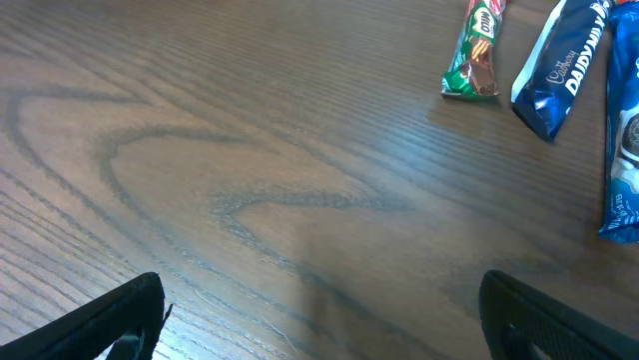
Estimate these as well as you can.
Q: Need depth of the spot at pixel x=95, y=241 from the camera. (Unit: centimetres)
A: 19 cm.
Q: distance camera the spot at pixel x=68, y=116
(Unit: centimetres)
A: 23 cm.
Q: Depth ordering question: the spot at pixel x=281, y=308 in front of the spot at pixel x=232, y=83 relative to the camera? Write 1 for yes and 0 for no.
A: 1
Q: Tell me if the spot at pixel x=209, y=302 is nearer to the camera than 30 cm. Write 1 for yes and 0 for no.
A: 1
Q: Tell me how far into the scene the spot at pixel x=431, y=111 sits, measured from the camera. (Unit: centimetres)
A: 21 cm.
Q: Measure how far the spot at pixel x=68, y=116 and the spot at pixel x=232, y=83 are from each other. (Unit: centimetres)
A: 12 cm.
